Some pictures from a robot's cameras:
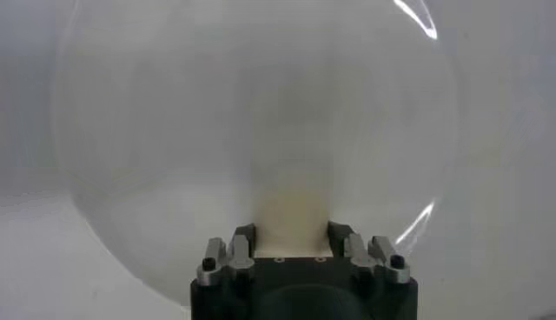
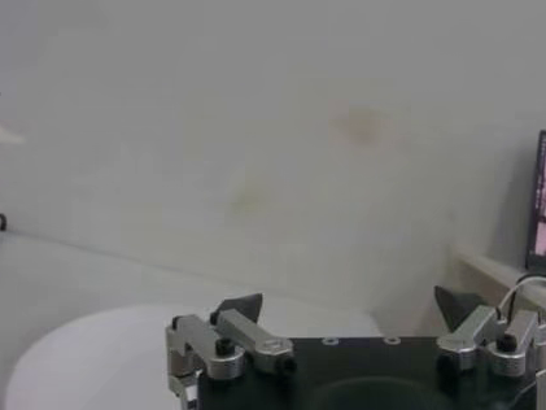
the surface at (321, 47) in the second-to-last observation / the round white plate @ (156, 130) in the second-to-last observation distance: 14.8 cm
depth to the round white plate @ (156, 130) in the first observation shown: 21.3 cm
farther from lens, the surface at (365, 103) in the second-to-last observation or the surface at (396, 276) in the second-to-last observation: the surface at (365, 103) in the second-to-last observation
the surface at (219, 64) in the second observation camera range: 70.1 cm
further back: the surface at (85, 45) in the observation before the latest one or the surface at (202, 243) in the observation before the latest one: the surface at (202, 243) in the observation before the latest one
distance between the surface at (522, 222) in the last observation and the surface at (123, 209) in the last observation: 71.4 cm
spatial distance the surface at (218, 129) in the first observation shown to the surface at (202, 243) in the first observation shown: 9.9 cm
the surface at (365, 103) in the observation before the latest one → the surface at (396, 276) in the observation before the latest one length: 15.2 cm
